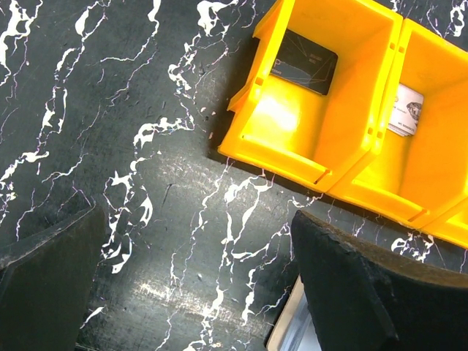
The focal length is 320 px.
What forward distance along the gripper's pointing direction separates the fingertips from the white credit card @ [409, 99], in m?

0.236 m

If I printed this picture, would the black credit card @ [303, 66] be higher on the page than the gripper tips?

yes

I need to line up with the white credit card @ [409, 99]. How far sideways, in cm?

right by 25.7 cm

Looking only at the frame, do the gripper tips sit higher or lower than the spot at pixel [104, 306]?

higher

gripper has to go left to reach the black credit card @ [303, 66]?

no

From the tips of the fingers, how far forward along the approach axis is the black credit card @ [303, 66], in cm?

23.9 cm

